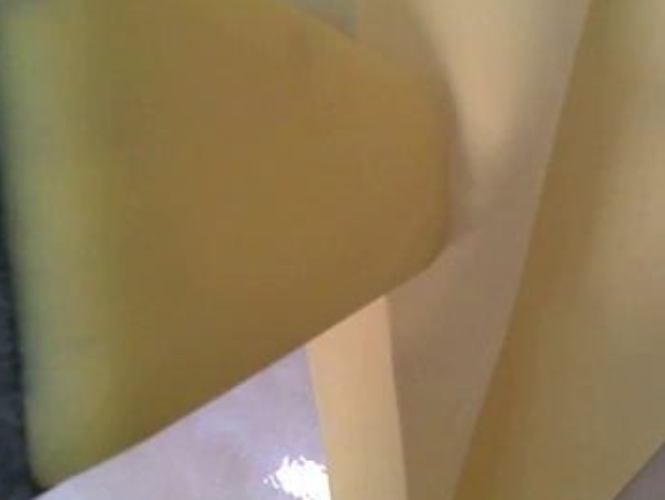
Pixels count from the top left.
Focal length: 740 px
Q1. By what amount is the spot at pixel (186, 468) deeper than the spot at pixel (451, 376)? (in cm) Leave out the unit.
A1. 2.5

Q2. Using depth, how far is the spot at pixel (526, 31) from the spot at pixel (451, 376)? (in cm) Leave out the unit.
A2. 4.5

Q3. So how far away from us is the spot at pixel (397, 363) in this picture? (in cm) Leave out the unit.
A3. 10.3

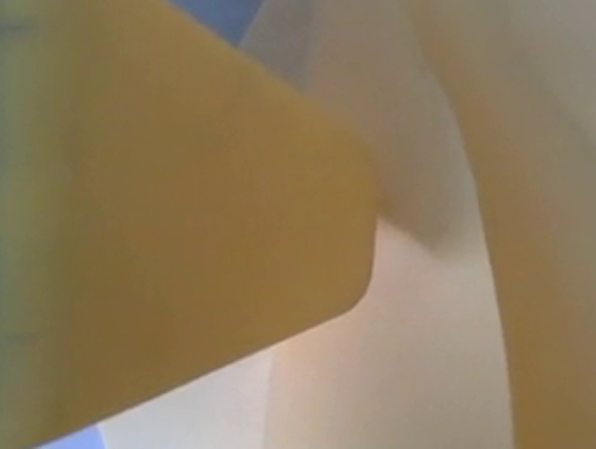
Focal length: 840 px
Q4. By what amount is the spot at pixel (323, 80) deeper than the spot at pixel (571, 355)? (in cm) Leave out the unit.
A4. 2.7

Q5. Using depth, how far is the spot at pixel (389, 238) from the spot at pixel (518, 18)? (in cm) Leave out the unit.
A5. 2.9

Q6. So how far away from us is the spot at pixel (432, 221) in this picture? (in cm) Leave out the unit.
A6. 9.9

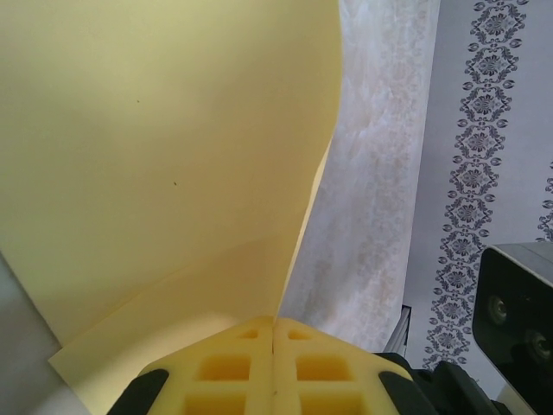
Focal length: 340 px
Q7. Using depth, how far is the spot at pixel (29, 73) from the spot at pixel (207, 82)? (in cm) Leave out the unit.
A7. 5.4

Q8. So how far away from us is the spot at pixel (125, 307) in this picture? (in cm) Leave out the unit.
A8. 9.5

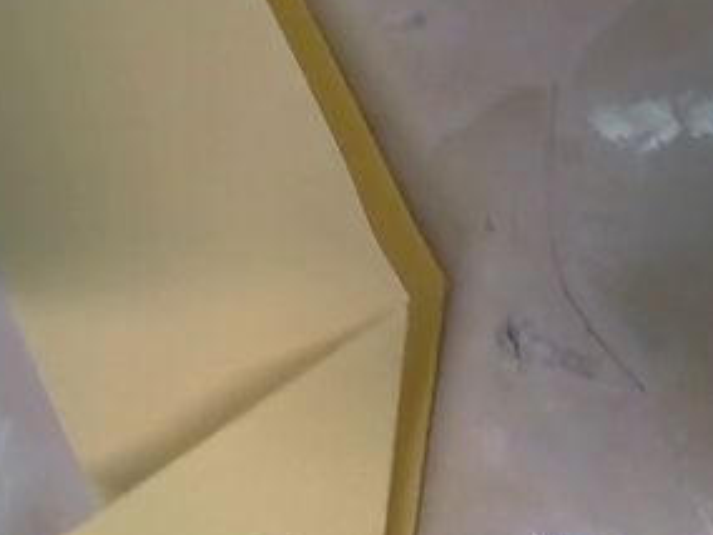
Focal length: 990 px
Q9. Using depth, how far is the spot at pixel (38, 177) from the spot at pixel (146, 337)? (in cm) Leave out the unit.
A9. 3.8

Q10. So how far away from us is the spot at pixel (470, 76) in this picture? (in cm) Leave out the unit.
A10. 11.9

